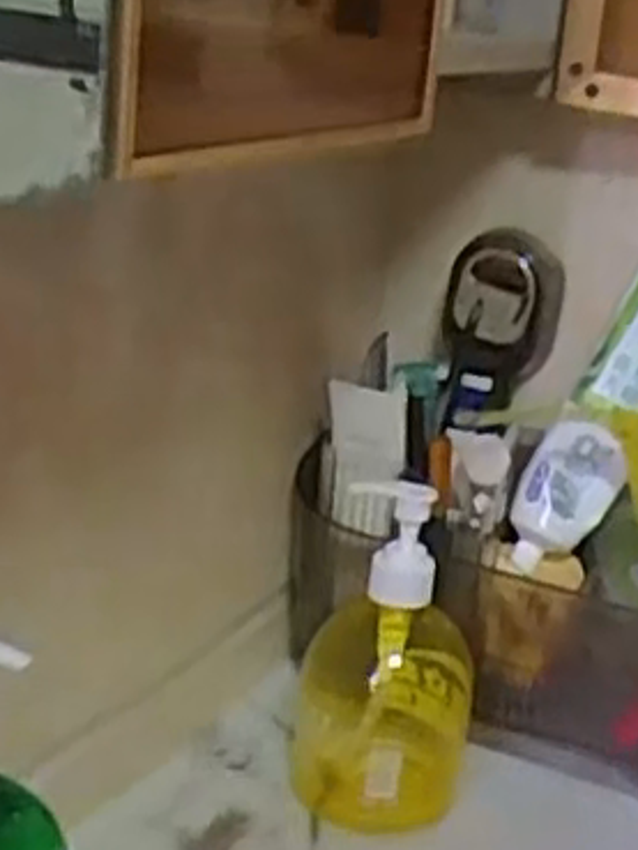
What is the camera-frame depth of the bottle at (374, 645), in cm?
70.5
